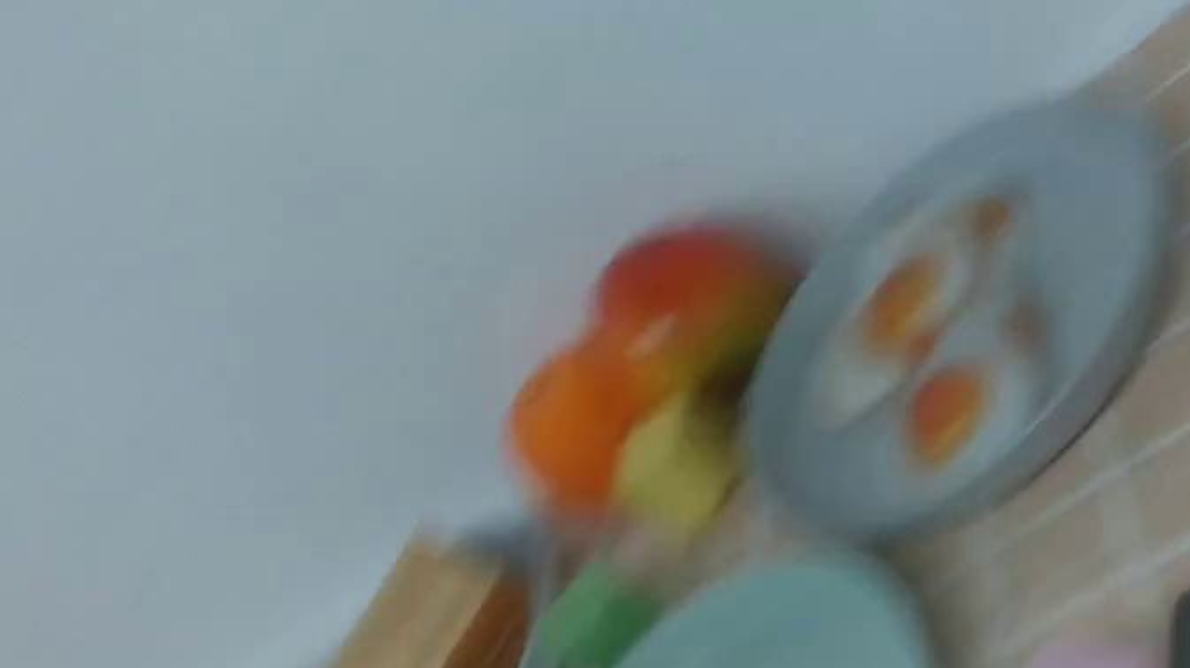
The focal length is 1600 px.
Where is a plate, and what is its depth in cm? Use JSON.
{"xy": [1065, 158], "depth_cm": 56.0}
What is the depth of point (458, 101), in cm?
61.9
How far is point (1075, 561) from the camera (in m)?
0.446
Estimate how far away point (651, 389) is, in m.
0.623
